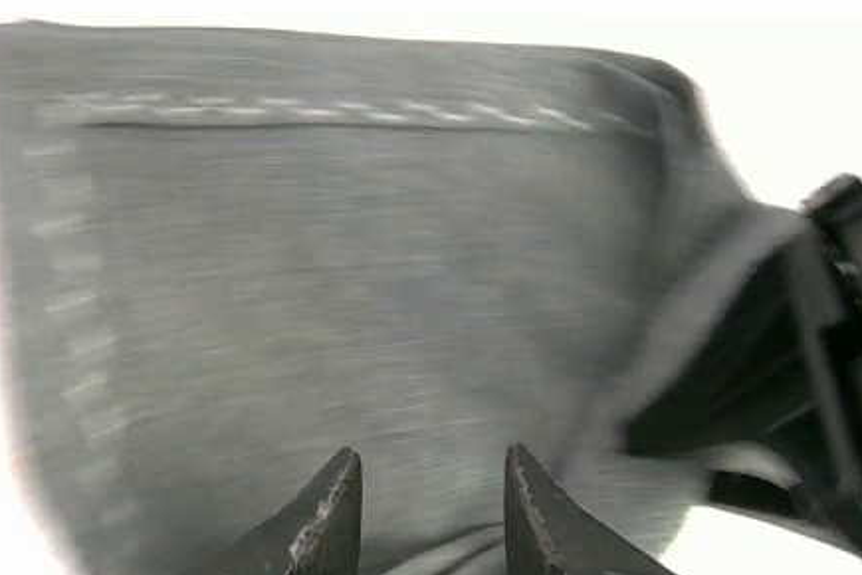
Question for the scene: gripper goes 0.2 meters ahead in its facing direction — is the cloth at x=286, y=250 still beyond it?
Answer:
no
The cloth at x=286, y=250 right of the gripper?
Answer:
no
